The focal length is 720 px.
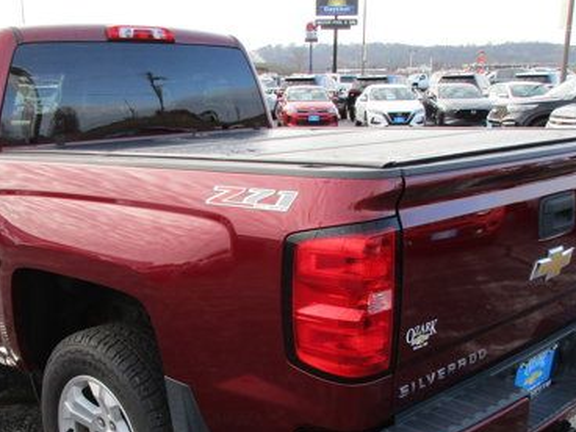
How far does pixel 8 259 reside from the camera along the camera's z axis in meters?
2.69

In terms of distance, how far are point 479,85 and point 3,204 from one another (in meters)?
21.7

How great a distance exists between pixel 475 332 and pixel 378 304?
496 millimetres

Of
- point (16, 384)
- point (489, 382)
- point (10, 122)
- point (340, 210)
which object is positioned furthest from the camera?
point (16, 384)

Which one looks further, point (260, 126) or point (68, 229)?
point (260, 126)

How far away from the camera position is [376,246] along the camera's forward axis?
184cm

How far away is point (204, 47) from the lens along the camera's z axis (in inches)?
158

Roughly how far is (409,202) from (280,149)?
33.7 inches

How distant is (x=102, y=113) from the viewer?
345cm

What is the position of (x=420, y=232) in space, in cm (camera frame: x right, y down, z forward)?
(34, 5, 193)

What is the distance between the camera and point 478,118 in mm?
20946

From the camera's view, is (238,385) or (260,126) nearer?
(238,385)

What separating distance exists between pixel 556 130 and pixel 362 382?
184 cm

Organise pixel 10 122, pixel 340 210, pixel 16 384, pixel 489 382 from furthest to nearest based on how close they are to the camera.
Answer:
pixel 16 384 → pixel 10 122 → pixel 489 382 → pixel 340 210

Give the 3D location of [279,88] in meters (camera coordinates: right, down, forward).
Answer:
(-0.42, -5.50, 32.02)

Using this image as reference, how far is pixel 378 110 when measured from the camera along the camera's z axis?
19.9 metres

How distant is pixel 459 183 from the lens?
2056 mm

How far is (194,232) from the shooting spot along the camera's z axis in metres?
2.09

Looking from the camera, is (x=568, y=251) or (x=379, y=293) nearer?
(x=379, y=293)

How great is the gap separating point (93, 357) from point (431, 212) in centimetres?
126

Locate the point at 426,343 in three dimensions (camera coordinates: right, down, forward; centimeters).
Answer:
(38, 36, 204)

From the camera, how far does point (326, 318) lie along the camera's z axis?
187 cm

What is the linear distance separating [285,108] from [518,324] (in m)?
18.5
